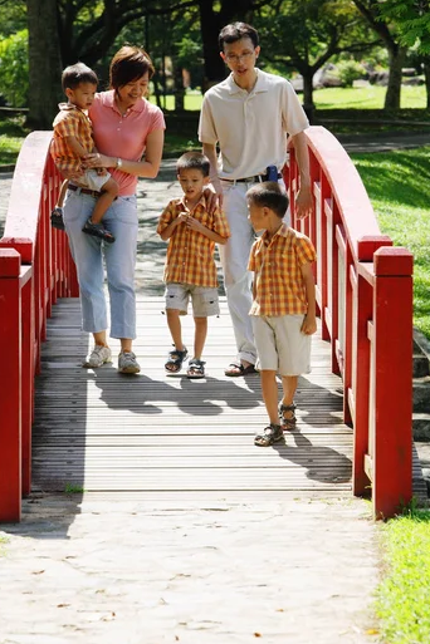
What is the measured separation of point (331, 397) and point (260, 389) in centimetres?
45

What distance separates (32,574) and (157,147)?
502cm

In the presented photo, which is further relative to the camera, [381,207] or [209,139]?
[381,207]

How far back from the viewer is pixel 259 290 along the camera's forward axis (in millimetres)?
12088

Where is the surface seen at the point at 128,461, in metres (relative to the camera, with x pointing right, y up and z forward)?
(-0.41, -0.66, 11.78)

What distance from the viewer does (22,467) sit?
11.1m

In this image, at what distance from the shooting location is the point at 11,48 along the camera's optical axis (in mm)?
63271

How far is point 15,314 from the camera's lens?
34.0 feet

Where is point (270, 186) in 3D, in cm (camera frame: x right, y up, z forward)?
(27, 66, 1208)

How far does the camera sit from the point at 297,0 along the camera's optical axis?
228 feet

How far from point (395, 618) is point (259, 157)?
5.90m

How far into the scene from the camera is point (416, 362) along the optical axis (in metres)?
16.0

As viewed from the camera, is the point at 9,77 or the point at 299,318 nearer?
the point at 299,318

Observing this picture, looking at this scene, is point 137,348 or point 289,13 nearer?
point 137,348

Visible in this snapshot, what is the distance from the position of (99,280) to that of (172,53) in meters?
63.7

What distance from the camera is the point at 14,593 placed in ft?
28.0

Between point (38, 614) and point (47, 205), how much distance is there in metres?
7.93

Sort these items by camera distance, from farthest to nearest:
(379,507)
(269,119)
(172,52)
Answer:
1. (172,52)
2. (269,119)
3. (379,507)

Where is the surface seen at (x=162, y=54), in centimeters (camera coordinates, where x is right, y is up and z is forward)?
(-138, 709, 6561)

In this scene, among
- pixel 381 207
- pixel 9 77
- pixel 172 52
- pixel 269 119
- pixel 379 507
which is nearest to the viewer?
pixel 379 507

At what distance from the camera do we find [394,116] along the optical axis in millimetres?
67352

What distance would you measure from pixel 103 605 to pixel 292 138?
5659 millimetres

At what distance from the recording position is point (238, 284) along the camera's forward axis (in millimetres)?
13755
